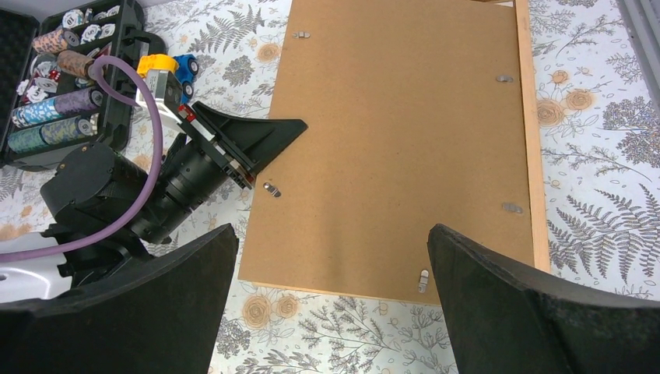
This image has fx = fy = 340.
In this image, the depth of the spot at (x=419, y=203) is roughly 13.4 in.
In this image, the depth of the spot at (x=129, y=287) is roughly 3.1 in.
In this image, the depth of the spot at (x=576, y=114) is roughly 16.1 in.
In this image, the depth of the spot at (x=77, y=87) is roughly 23.0 in.
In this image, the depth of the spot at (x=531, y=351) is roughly 2.8 in.
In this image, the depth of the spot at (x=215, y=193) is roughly 19.7 in.
